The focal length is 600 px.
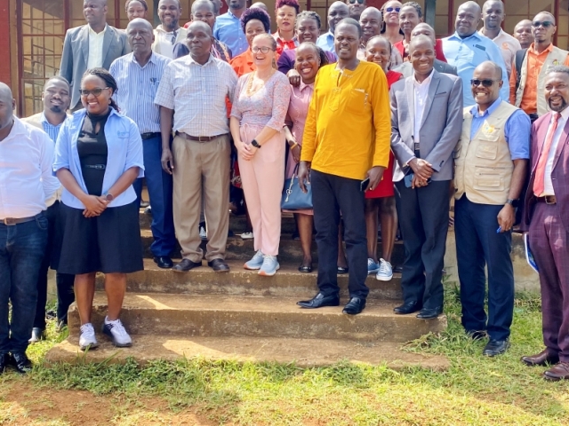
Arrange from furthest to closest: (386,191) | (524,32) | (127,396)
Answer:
(524,32) → (386,191) → (127,396)

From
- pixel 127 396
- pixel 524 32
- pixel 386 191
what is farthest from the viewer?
pixel 524 32

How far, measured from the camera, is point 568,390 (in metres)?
3.52

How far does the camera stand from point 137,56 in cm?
465

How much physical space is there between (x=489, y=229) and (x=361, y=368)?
4.00ft

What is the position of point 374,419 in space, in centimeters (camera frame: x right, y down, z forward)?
(48, 110, 319)

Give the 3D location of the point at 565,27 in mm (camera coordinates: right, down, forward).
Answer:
(4749, -3130, 10204)

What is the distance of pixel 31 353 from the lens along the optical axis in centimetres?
410

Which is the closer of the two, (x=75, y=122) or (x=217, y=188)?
(x=75, y=122)

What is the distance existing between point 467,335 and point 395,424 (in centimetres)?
124

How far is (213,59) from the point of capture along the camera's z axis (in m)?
4.53

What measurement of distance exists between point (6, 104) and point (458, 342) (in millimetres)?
3296

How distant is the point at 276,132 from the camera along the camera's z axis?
14.5 feet

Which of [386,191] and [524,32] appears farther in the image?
[524,32]

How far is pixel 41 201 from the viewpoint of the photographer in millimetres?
3828

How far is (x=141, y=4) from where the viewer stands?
17.5 ft

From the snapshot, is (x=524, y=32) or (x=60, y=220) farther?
(x=524, y=32)

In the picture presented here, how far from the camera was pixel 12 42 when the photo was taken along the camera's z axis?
8.60 meters

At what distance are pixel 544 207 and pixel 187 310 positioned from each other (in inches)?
95.9

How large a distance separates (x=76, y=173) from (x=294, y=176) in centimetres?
162

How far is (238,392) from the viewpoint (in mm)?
3470

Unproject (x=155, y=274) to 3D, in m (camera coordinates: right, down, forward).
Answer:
(-1.01, 0.48, 4.66)

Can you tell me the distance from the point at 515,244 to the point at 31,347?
4.15 m
